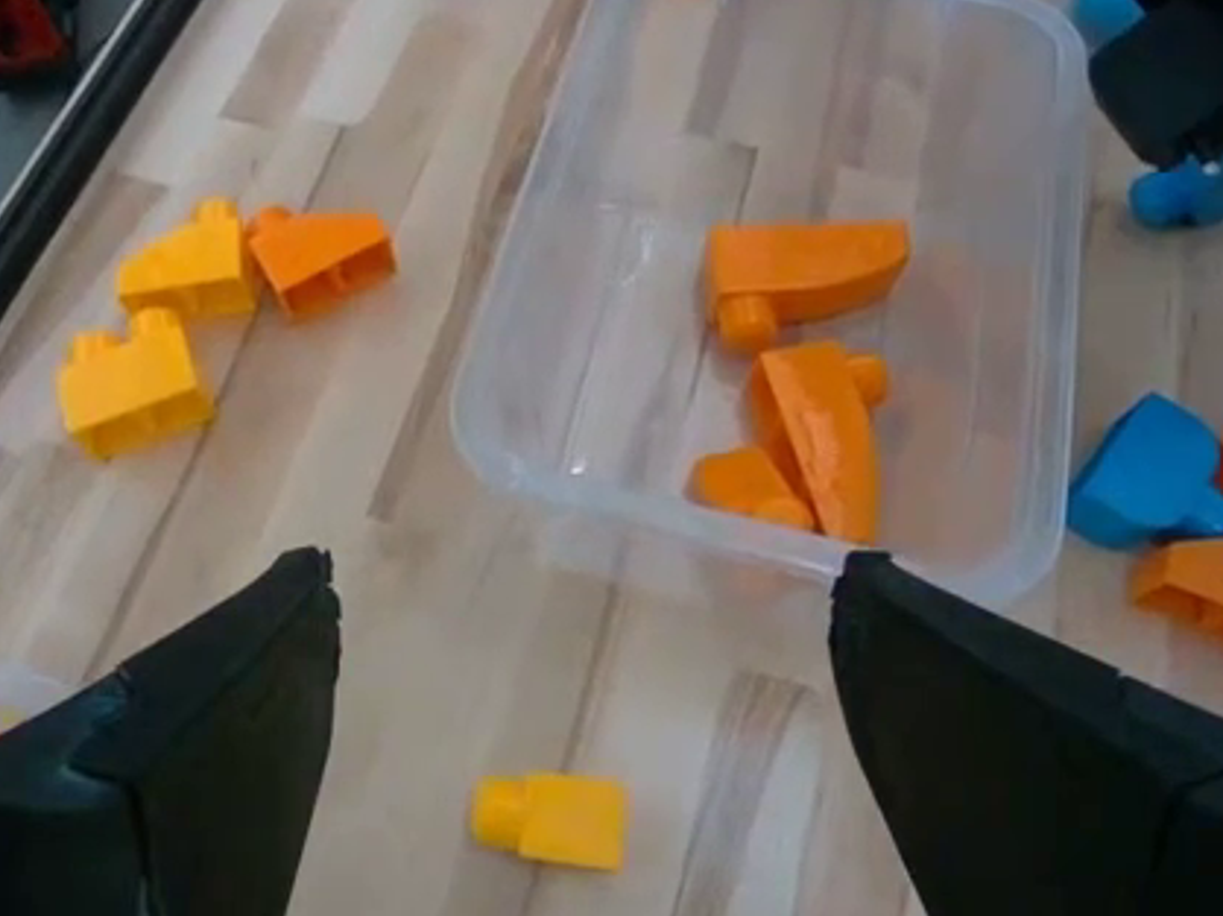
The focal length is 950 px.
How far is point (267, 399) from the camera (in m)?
0.474
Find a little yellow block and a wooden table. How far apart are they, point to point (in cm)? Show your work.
Little yellow block: pixel (548, 820), depth ≈ 35.7 cm
Wooden table: pixel (434, 621), depth ≈ 42.1 cm
Difference in the image plane ≈ 7.8 cm
Depth difference = 42.1 − 35.7 = 6.4 cm
Total distance = √(difference in the image plane² + depth difference²) = √(7.8² + 6.4²) = 10.1 cm
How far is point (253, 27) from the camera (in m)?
0.585
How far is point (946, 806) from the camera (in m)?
0.082
